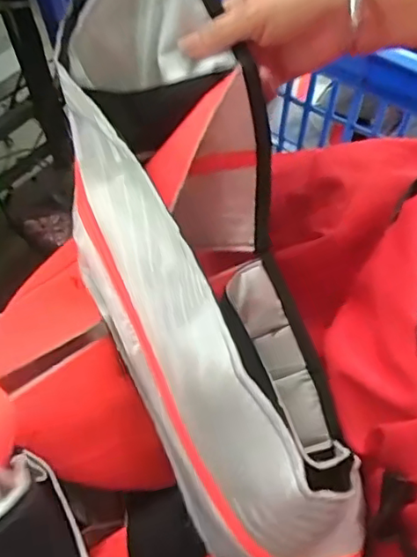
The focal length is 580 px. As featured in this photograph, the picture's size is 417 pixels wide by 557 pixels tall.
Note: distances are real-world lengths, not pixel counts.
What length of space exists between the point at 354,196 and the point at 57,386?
0.274 metres

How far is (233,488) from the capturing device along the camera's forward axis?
314 millimetres

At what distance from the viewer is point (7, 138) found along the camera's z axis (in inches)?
43.90

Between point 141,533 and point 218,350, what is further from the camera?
point 141,533

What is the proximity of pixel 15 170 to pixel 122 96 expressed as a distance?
85.7 cm

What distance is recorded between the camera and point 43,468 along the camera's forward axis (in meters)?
0.305

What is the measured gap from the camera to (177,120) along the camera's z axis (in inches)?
15.46

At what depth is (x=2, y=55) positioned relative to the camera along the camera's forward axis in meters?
1.238

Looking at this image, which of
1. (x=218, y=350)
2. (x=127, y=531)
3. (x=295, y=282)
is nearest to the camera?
(x=218, y=350)

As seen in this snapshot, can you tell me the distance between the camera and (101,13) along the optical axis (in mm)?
402

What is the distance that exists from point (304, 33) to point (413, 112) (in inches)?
11.24

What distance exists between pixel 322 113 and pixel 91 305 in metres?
0.438

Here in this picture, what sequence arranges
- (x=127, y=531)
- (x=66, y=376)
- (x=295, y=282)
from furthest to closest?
1. (x=295, y=282)
2. (x=127, y=531)
3. (x=66, y=376)

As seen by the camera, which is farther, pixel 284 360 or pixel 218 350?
pixel 284 360

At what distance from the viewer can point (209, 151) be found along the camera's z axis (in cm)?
41.4

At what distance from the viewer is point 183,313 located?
32.9 cm

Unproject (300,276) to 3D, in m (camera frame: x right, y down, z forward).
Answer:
(0.073, -0.002, 0.465)

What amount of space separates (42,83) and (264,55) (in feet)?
2.570

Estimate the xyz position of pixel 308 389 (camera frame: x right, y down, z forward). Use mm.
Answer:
(68, 76, 403)

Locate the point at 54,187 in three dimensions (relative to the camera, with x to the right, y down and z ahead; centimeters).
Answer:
(-33.2, -19.6, 124.1)

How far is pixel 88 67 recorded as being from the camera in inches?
15.44

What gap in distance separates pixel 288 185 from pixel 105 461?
0.268 m

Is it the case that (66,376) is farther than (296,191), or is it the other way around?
(296,191)
